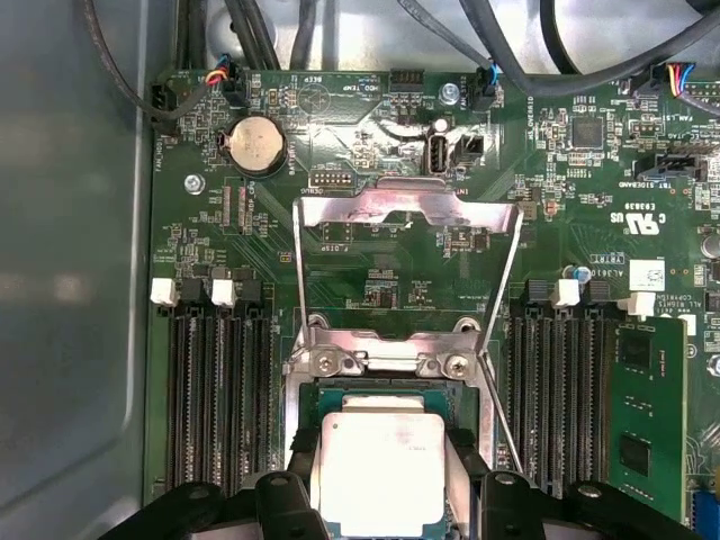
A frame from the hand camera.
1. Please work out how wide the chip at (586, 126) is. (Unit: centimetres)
Around 1.1 centimetres, I'd say.
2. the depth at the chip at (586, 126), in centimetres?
It's 16.5 centimetres away.
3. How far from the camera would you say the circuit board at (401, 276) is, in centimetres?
Depth: 16.5 centimetres.
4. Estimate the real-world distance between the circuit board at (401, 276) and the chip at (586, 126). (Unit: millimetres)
Close to 89 millimetres.
